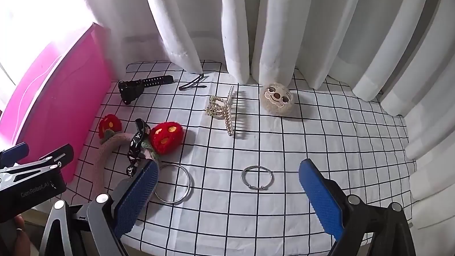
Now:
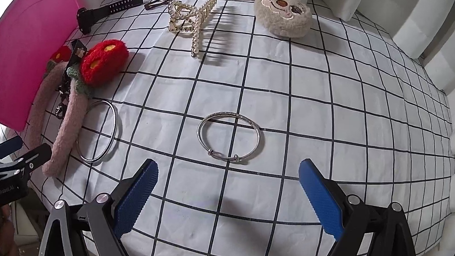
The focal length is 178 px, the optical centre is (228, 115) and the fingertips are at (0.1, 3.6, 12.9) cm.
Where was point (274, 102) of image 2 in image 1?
[276, 157]
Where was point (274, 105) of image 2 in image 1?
[276, 158]
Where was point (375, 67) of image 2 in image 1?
[336, 120]
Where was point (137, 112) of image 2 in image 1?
[201, 170]
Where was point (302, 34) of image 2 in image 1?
[288, 114]
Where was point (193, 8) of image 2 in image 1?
[224, 101]
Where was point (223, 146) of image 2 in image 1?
[254, 183]
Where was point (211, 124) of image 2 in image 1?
[247, 172]
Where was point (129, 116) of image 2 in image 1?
[197, 173]
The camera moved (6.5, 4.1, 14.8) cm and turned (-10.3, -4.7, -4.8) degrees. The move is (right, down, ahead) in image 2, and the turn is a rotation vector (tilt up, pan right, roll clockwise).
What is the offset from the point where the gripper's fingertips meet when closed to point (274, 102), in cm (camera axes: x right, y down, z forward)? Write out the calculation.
Same point in image 1: (276, 157)
Lens distortion: too large to triangulate
Depth ≈ 16.2 cm
Right of the camera = (x - centre x) * depth / focal length = (274 - 228) * 16.2 / 178 = 4.2 cm
Down from the camera = (y - centre y) * depth / focal length = (102 - 115) * 16.2 / 178 = -1.2 cm
Offset = (right, down, depth) - fingertips = (4.2, -1.2, 16.2) - (0.1, 3.6, 12.9) = (4.1, -4.8, 3.3) cm
Would closing now pinch that exact spot? no
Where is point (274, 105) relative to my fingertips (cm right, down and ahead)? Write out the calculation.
Same point in image 1: (276, 158)
Lens distortion: too large to triangulate
Depth ≈ 16.1 cm
Right of the camera = (x - centre x) * depth / focal length = (274 - 228) * 16.1 / 178 = 4.2 cm
Down from the camera = (y - centre y) * depth / focal length = (105 - 115) * 16.1 / 178 = -0.9 cm
Offset = (right, down, depth) - fingertips = (4.2, -0.9, 16.1) - (0.1, 3.6, 12.9) = (4.1, -4.5, 3.2) cm
Would closing now pinch that exact spot? no
